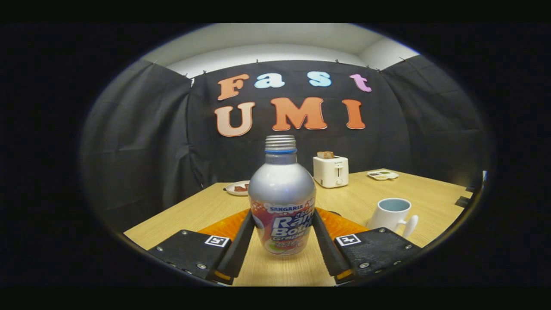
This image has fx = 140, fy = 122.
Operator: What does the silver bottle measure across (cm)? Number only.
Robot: 5.7
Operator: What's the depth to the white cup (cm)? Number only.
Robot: 17.8
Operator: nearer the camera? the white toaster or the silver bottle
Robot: silver bottle
